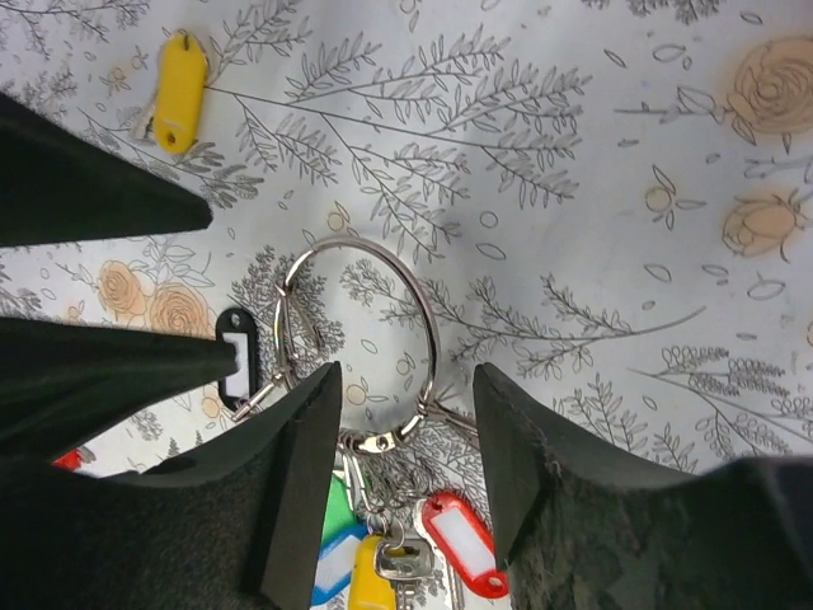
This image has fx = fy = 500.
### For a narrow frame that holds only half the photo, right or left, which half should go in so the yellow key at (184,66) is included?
Left.

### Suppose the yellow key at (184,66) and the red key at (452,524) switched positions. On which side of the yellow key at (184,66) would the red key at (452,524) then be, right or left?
Left.

